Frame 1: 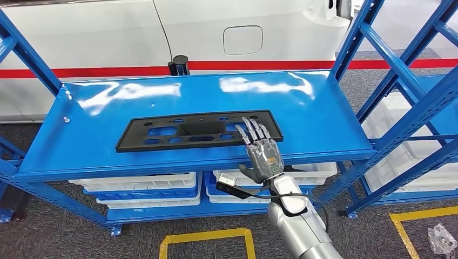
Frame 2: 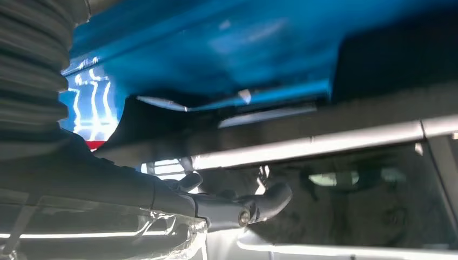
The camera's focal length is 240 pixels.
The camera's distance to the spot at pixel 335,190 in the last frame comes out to 0.776 m.
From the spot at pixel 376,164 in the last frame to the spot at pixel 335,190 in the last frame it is 0.145 m.
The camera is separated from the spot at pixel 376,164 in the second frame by 0.736 m.
